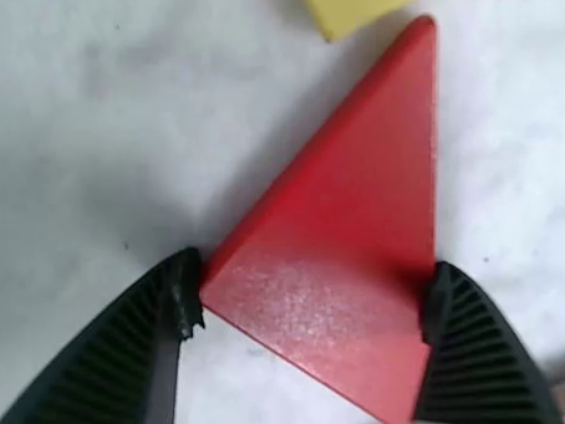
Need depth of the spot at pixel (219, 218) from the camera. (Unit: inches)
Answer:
5.2 in.
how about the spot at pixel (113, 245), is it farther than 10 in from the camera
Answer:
No.
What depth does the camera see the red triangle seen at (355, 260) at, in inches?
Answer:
4.9 in.
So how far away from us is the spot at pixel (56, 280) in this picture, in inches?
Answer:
5.4 in.
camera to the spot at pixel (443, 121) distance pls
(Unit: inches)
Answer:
4.9 in.
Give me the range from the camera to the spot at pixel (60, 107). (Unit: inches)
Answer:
4.6 in.
